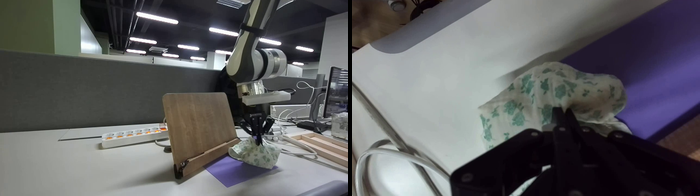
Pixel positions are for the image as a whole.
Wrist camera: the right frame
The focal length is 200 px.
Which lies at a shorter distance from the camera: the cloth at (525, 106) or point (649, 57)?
The cloth at (525, 106)
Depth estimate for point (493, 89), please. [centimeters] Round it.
26 cm
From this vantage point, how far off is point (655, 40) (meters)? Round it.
0.21 m
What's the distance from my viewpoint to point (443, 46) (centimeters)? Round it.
26 cm
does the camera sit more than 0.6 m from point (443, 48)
No
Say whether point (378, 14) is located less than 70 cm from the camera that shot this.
No
